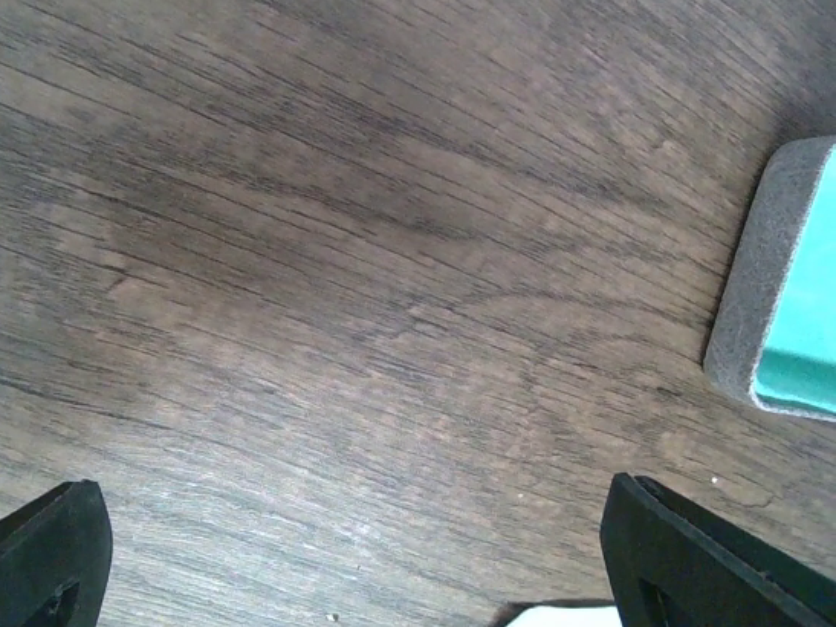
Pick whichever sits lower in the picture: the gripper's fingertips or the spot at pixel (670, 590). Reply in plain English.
The spot at pixel (670, 590) is lower in the picture.
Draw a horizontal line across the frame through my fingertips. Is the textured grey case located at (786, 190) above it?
Yes.
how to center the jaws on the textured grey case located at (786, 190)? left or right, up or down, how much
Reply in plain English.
You'd go 10.1 centimeters to the right and 3.5 centimeters up.
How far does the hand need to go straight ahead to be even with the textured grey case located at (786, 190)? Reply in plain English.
About 6.5 centimeters.
